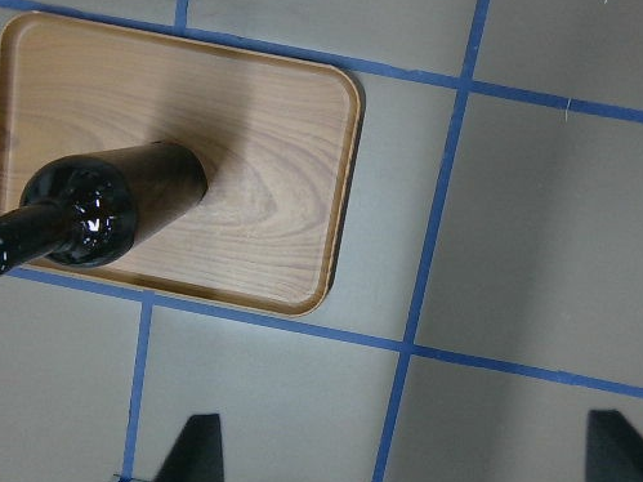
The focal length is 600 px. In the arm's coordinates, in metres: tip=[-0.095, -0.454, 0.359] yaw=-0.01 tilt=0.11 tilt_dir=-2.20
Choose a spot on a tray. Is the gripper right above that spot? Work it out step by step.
Tray: pixel (271, 123)
Where the gripper would land: (394, 198)
Gap right in the image ≈ -0.105 m
Gap up in the image ≈ 0.065 m
Image right, in the arm's axes = (cos(yaw), sin(yaw)) = (cos(-0.01), sin(-0.01)) = (1.000, -0.010)
Image up, in the arm's axes = (-sin(yaw), cos(yaw)) = (0.010, 1.000)
Move = gap right × image right + gap up × image up = -0.105 × (1.000, -0.010) + 0.065 × (0.010, 1.000) = (-0.104, 0.066) m
Target = tip + move = (-0.095, -0.454) + (-0.104, 0.066) = (-0.199, -0.388) m
Distance to move = √((-0.104)² + 0.066²) = 0.123 m
Lined up (within 0.02 m)? 0.123 ≥ 0.02, so no
